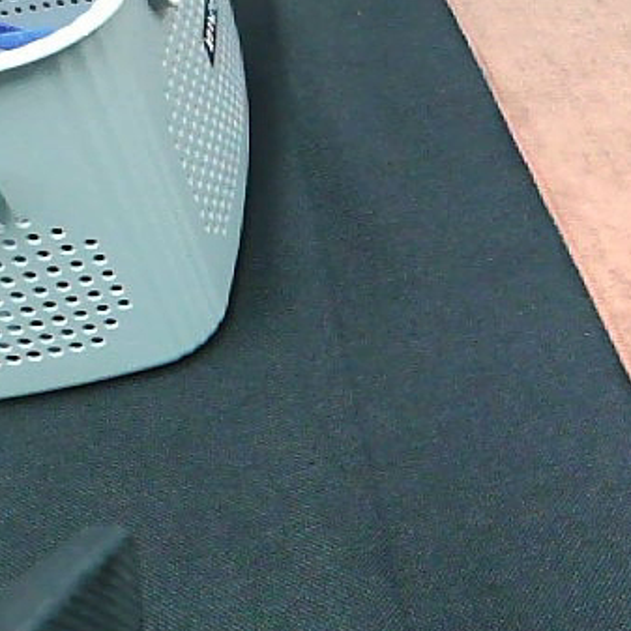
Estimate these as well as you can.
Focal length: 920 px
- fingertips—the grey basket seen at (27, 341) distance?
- ~36.1 cm
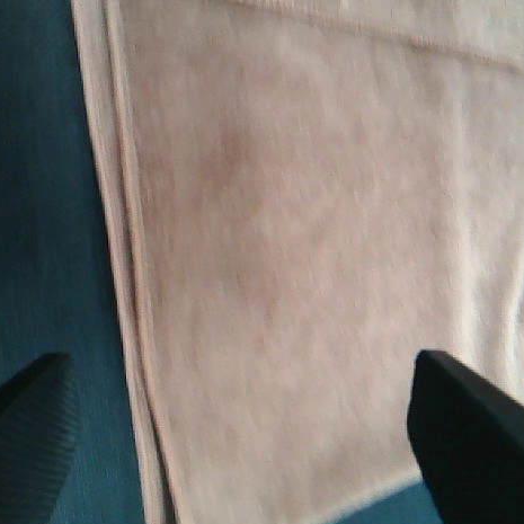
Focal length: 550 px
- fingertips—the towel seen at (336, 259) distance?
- ~11.1 cm
